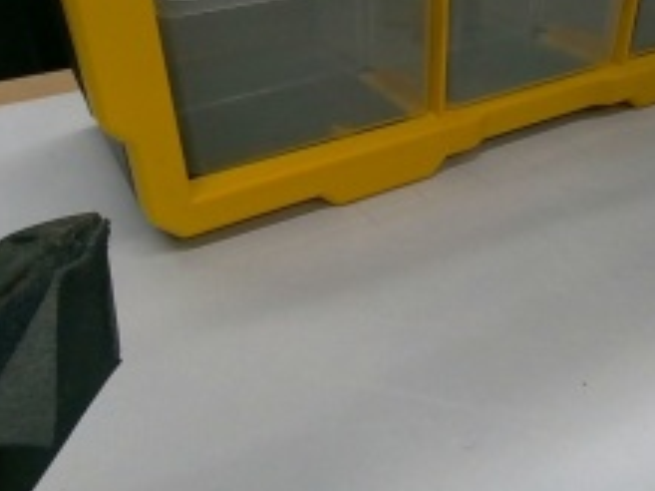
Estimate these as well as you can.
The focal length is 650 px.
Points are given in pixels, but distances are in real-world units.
[INFO] line length the spot at pixel (261, 351) to the spot at pixel (638, 85): 25.9 cm.
[INFO] proximity winner the spot at pixel (638, 85) vs the spot at pixel (270, 294): The spot at pixel (270, 294).
[INFO] the spot at pixel (339, 163) farther than the spot at pixel (183, 369) by: 6.0 cm.
